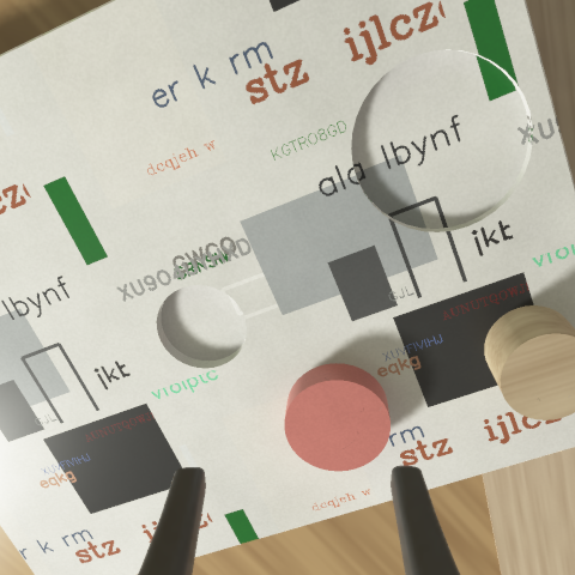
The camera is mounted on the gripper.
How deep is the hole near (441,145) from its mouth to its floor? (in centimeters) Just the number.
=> 0.3
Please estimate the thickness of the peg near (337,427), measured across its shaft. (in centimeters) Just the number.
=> 2.9
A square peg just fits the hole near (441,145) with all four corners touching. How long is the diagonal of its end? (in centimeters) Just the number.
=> 4.3
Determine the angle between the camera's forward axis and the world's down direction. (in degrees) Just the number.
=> 21
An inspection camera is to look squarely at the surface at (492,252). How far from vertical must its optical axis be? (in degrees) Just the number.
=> 0
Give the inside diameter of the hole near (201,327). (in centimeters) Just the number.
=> 2.5
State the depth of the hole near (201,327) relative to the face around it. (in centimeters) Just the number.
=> 0.5
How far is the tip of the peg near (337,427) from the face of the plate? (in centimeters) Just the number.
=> 1.0
